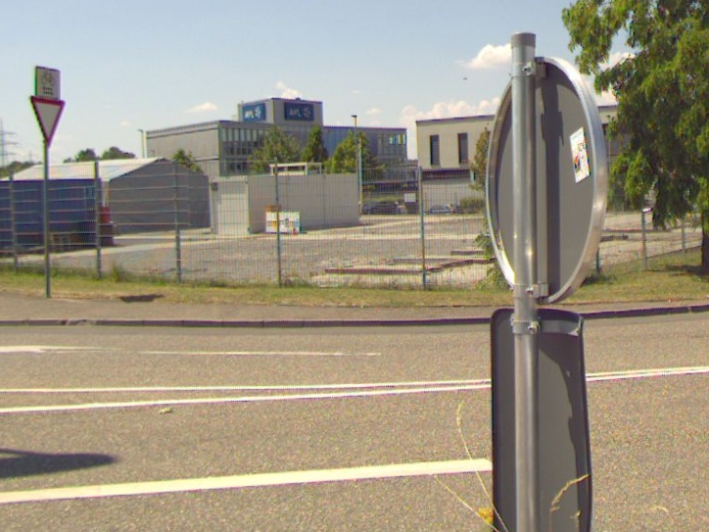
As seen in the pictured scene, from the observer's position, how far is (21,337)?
10.4m

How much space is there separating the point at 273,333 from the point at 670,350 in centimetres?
431

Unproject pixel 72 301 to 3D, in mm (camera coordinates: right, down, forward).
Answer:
(-3670, 421, 13594)

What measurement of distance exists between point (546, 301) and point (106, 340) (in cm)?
621

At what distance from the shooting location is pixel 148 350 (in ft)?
30.7

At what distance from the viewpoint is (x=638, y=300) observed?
1398cm

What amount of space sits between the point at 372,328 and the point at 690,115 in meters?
9.48

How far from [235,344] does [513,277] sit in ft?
25.6

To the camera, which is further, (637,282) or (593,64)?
(593,64)

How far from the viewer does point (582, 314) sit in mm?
13130

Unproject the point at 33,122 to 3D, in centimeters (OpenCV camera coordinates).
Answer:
(-476, -210, 1531)

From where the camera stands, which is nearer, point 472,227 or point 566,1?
point 472,227

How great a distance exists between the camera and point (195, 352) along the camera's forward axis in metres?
9.21

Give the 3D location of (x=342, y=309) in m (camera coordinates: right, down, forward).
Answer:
(-0.13, 0.53, 12.85)

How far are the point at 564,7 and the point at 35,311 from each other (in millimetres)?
11502

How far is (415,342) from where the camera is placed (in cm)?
1016

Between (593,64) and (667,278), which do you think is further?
(593,64)

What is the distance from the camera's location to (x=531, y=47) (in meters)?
2.38

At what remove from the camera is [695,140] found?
17.3 meters

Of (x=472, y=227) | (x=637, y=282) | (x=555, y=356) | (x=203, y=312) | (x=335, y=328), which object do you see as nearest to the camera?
(x=472, y=227)

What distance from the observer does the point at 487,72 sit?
2.37m

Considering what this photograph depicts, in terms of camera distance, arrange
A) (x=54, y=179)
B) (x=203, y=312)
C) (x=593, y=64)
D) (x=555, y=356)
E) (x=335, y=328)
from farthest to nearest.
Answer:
1. (x=54, y=179)
2. (x=593, y=64)
3. (x=203, y=312)
4. (x=335, y=328)
5. (x=555, y=356)

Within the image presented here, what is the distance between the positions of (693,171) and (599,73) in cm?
276
